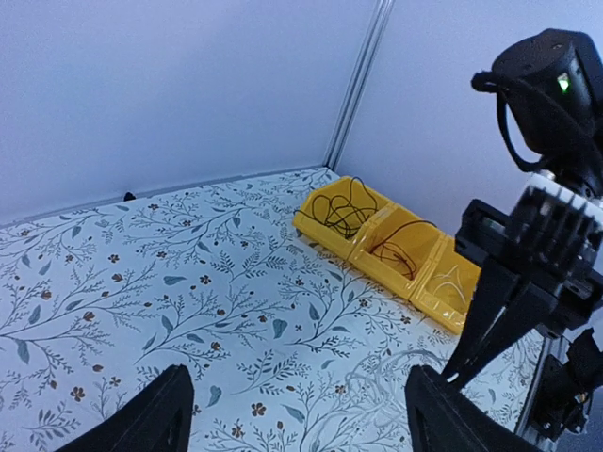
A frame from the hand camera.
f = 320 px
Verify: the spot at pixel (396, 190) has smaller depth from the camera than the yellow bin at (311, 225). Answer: nope
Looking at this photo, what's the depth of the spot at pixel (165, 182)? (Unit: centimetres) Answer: 61.0 cm
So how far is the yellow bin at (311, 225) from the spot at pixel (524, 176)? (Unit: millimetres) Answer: 466 mm
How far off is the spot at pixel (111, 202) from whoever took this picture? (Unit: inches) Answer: 20.8 in
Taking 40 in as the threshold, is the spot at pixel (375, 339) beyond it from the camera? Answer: nope
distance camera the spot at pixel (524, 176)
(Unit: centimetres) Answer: 56.0 cm
